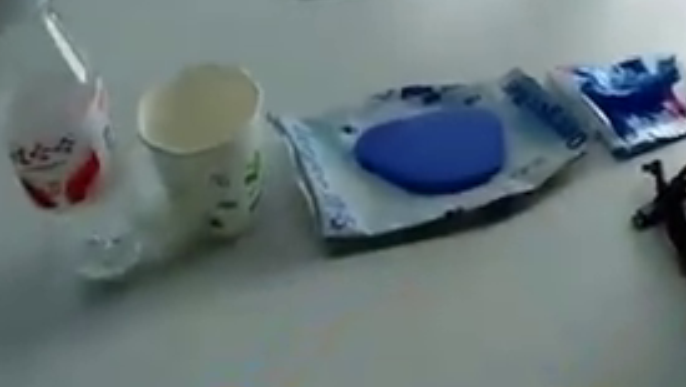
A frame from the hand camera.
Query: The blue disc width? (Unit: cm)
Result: 10.2 centimetres
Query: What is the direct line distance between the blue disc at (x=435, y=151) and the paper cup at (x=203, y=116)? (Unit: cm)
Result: 15.2 centimetres
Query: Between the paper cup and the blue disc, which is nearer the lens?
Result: The paper cup
